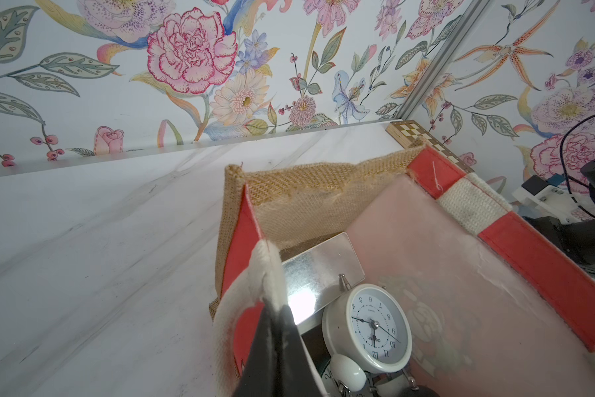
The white clock at (365, 323) is located 7 inches from the end effector's fingertips.
